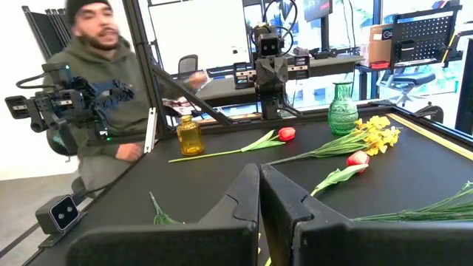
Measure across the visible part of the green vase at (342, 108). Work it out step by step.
Real size: about 6.5 cm
Edges: (329, 108), (356, 108)
Size in pixels = 356 - 329 = 27 px
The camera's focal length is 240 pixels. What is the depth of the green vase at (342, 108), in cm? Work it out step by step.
Depth = focal length * real size / size in pixels = 240 * 6.5 / 27 = 57.8 cm
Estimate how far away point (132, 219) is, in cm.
40.0
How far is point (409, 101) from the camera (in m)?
3.174
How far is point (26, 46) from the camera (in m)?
2.507
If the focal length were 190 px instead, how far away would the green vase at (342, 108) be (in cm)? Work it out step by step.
Depth = focal length * real size / size in pixels = 190 * 6.5 / 27 = 45.7 cm
